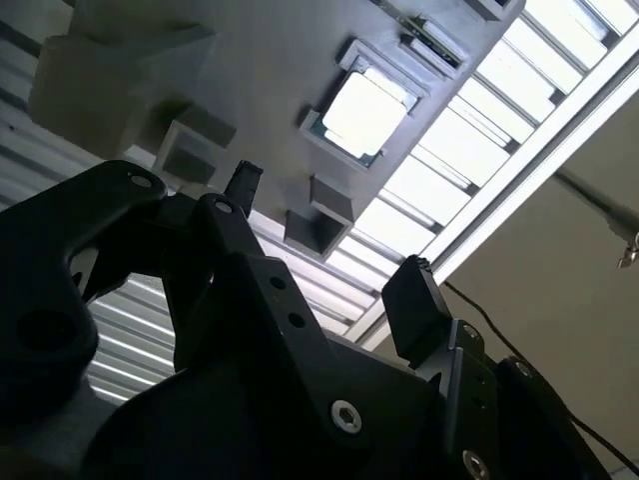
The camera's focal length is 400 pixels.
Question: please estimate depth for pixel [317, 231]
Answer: 29.2 centimeters

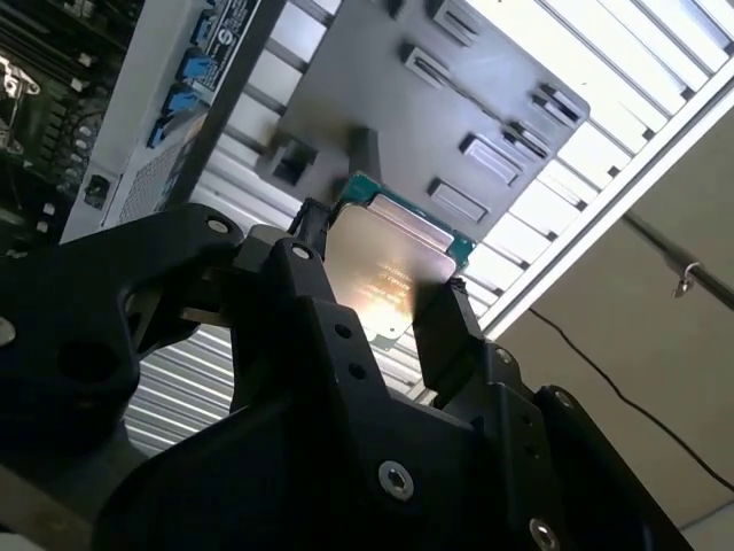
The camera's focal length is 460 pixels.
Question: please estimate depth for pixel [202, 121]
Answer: 36.1 centimeters

